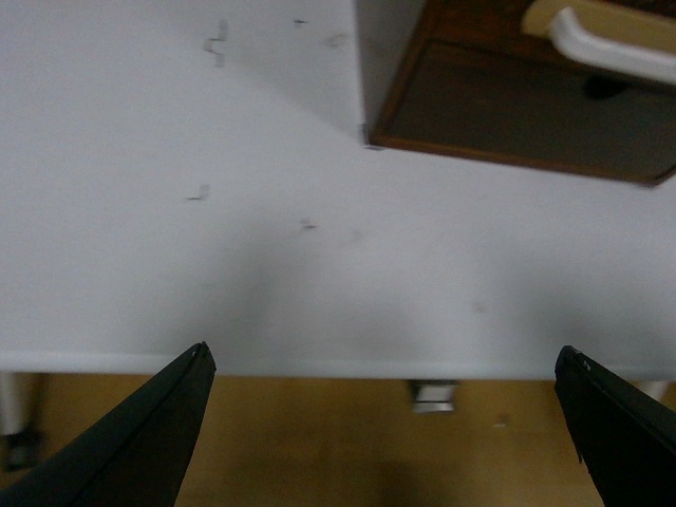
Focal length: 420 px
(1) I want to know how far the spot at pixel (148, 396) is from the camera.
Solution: 7.9 cm
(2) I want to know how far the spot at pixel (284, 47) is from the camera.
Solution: 44.8 cm
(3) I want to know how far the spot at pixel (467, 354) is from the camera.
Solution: 33.7 cm
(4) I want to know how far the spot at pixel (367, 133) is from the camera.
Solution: 40.1 cm
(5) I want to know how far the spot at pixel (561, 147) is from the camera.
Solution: 40.8 cm
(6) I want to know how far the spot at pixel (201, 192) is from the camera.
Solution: 34.7 cm
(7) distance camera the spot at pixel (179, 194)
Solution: 34.2 cm
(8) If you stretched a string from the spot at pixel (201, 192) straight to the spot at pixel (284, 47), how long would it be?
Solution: 20.7 cm
